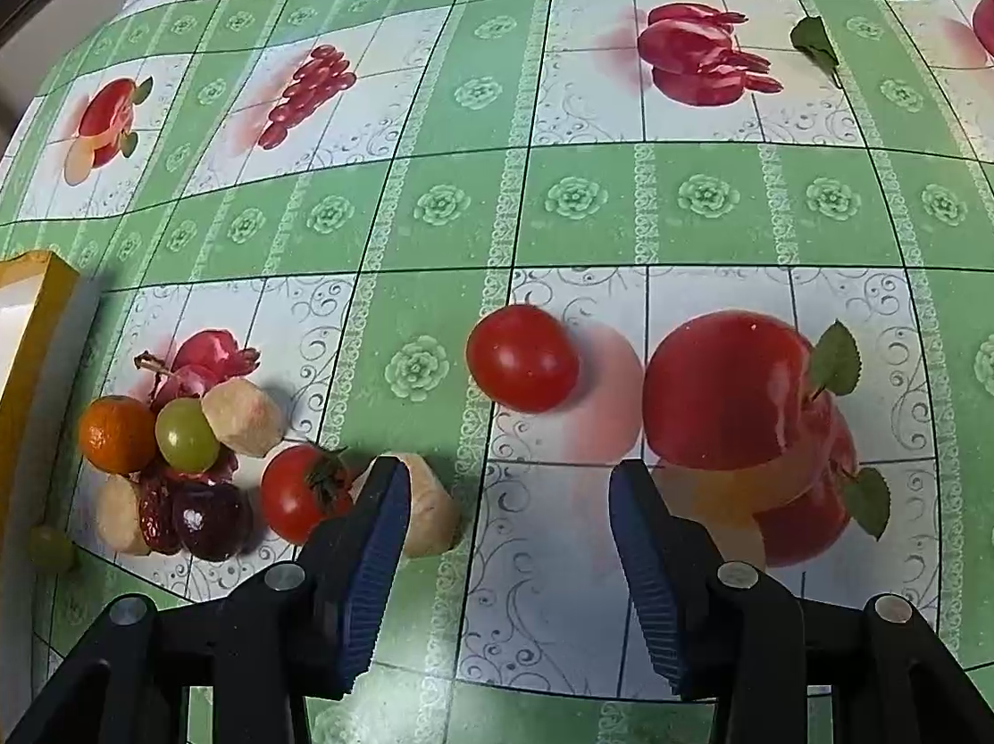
Which direction, right or left, gets the pale fruit at (430, 501) over to the green grape? Left
Which direction, right or left, gets the round tomato at (523, 357) over to the green grape? Left
In the wrist camera image, does the stemmed tomato at (304, 492) need to be moved right or left to be at the round tomato at (523, 357)? Right
Is the round tomato at (523, 357) too wide for the jaws at an opening of 7cm? No
To get the round tomato at (523, 357) onto the stemmed tomato at (304, 492), is the required image direction down or up? Down
As seen in the frame, should the pale fruit at (430, 501) be carried up or down to reach the round tomato at (523, 357)? Up
